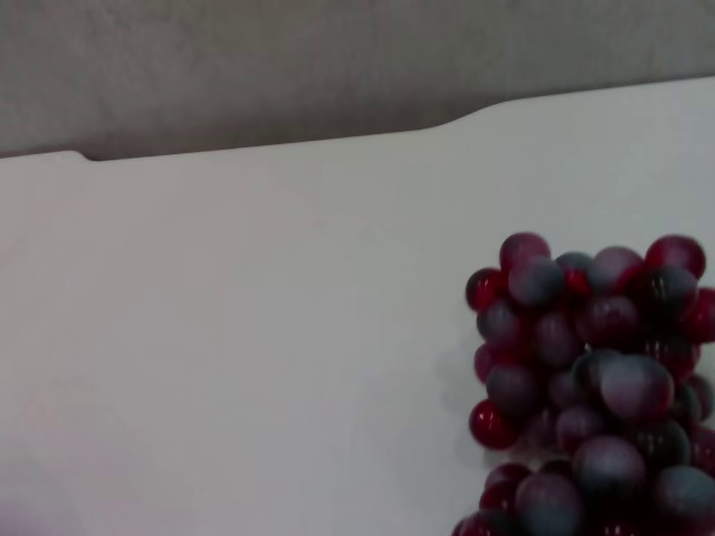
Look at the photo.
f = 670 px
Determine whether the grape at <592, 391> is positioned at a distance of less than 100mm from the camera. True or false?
false
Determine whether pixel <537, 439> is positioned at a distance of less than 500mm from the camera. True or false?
true
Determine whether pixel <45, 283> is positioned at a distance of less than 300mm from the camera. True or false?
false
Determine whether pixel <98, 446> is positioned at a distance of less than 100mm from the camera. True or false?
false
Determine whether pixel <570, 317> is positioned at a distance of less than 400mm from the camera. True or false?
true
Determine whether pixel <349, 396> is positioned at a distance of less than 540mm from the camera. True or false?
true
